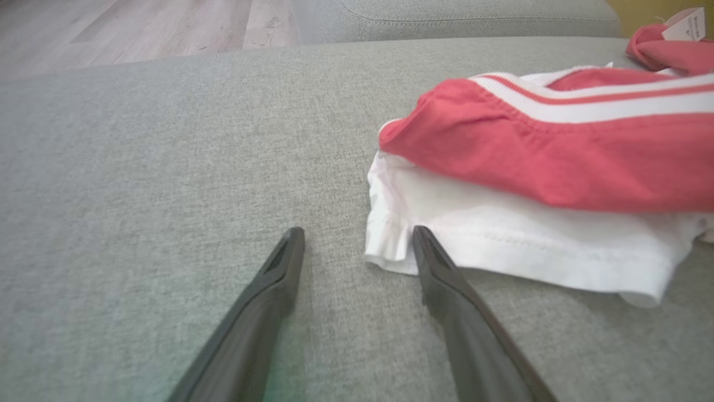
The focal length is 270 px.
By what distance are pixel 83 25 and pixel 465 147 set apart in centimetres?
185.1

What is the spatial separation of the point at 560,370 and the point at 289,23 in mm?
1458

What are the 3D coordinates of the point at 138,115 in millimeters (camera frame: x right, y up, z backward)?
(-126, 56, -153)

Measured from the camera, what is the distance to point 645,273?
0.265 ft

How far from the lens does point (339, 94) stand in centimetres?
16.5

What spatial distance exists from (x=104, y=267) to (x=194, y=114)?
0.310 ft

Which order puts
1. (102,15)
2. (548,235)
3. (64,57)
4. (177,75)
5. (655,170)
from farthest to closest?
1. (102,15)
2. (64,57)
3. (177,75)
4. (548,235)
5. (655,170)

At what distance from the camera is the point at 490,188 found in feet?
0.34

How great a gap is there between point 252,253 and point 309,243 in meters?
0.02

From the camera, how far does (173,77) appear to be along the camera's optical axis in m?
0.19

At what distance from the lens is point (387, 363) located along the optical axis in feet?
0.26

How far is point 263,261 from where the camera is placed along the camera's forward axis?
97 millimetres

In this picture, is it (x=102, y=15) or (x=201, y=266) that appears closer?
(x=201, y=266)

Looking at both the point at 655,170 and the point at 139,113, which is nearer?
the point at 655,170

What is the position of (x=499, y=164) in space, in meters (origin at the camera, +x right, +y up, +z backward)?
(0.048, 0.016, -0.090)

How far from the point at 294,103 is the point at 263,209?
79 mm

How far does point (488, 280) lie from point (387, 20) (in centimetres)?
40.9

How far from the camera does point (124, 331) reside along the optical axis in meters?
0.08

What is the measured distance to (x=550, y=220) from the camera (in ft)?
0.32

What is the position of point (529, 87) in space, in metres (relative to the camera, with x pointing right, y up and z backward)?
(0.067, 0.048, -0.103)

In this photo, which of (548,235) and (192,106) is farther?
(192,106)

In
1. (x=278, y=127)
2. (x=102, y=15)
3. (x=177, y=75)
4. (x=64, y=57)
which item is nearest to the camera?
(x=278, y=127)

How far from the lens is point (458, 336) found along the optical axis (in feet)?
0.23
